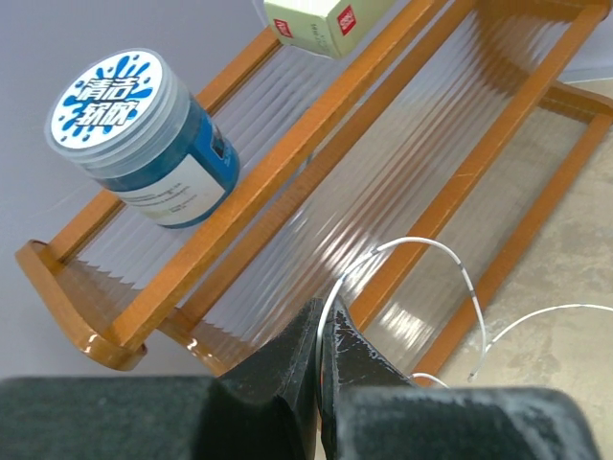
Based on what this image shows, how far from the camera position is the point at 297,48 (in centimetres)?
26.6

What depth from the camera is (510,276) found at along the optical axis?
1.425 ft

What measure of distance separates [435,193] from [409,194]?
34 millimetres

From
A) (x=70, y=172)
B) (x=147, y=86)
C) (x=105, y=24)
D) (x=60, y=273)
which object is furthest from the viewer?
(x=105, y=24)

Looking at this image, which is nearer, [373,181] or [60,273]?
[60,273]

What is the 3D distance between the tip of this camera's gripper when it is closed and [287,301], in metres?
0.361

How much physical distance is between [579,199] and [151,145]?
18.14 inches

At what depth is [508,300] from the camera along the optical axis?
1.391 feet

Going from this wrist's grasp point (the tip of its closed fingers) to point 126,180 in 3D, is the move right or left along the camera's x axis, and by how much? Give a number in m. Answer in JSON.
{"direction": "left", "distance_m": 0.089}

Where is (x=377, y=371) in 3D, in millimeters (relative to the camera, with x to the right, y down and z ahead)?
(14, 28, 79)

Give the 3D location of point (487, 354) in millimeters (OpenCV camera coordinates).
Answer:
(187, 129, 408)

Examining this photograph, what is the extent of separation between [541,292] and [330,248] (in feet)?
0.813

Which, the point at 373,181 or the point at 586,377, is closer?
the point at 586,377

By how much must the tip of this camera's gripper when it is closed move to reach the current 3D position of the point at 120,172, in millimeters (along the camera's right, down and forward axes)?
(-90, -52, 46)

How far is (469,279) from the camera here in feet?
1.455

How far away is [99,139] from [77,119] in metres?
0.023

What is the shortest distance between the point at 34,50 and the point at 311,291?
343mm

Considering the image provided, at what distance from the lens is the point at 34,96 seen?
29.7 cm

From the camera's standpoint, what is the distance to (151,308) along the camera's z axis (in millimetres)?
214

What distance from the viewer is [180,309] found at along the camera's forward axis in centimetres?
36.0

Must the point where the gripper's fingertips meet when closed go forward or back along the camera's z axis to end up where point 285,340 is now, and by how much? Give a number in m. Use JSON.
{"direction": "back", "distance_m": 0.049}

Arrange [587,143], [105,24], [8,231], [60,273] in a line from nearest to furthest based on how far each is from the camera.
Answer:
[60,273]
[8,231]
[105,24]
[587,143]

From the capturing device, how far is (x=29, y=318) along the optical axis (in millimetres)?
291

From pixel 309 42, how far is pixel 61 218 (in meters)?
0.215

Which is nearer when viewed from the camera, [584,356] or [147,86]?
[147,86]

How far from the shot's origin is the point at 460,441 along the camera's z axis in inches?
1.16

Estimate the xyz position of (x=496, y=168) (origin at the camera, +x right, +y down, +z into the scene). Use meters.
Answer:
(0.240, -0.078, 0.499)
